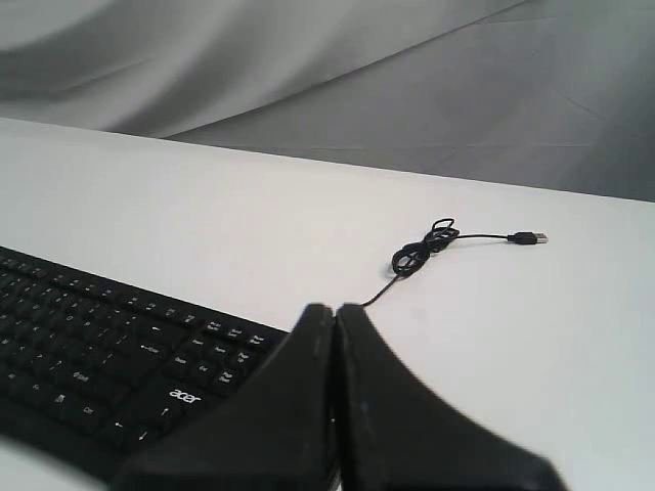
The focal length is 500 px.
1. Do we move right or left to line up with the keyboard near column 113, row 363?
Going by the photo, left.
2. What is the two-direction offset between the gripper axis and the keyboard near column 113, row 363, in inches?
Move 5.7 inches left and 5.4 inches down.
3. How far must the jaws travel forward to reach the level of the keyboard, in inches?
7.7 inches in the pointing direction.
